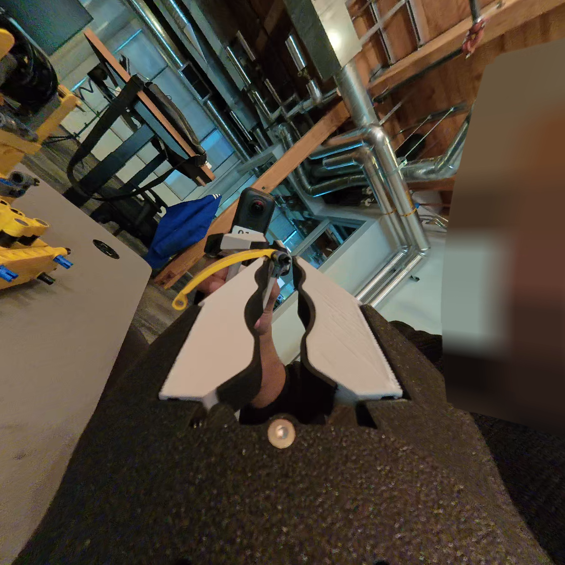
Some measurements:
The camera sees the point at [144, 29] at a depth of 4880 mm.
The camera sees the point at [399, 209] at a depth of 2575 mm.
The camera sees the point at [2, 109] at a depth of 125 mm.
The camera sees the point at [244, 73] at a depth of 3474 mm.
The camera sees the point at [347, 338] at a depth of 80 mm.
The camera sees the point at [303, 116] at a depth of 3519 mm.
